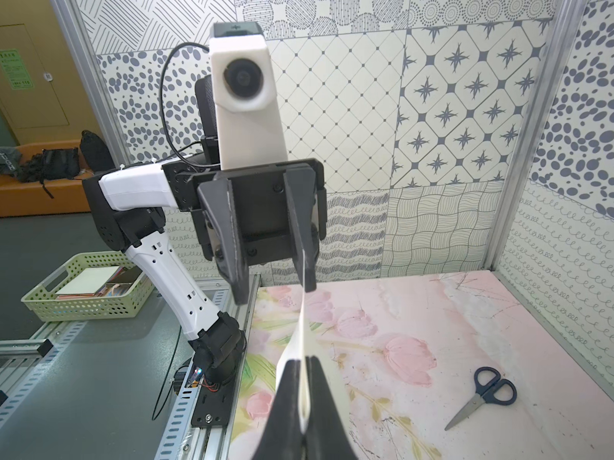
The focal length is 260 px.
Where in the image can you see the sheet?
(299, 338)

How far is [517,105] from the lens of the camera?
0.64 m

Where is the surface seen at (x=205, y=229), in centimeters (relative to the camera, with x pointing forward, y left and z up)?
(19.0, 7.6, 0.1)

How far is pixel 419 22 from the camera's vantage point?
545 millimetres

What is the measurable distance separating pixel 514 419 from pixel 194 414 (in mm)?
587

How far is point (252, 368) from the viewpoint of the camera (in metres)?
0.58

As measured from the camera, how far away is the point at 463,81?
60.4 centimetres

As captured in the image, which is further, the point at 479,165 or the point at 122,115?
the point at 479,165

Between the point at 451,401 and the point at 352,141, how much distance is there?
56.0cm

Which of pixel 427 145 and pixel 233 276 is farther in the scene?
pixel 427 145

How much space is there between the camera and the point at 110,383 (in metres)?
0.56

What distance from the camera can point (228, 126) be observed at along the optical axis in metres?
0.18

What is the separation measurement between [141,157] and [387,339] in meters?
0.75

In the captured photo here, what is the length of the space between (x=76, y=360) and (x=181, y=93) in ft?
2.13

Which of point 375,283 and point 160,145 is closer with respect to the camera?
point 160,145

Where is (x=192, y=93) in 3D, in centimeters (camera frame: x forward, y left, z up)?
(59.2, 26.9, 30.0)

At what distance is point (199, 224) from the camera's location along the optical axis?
19.5 cm

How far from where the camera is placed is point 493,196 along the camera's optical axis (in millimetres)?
746
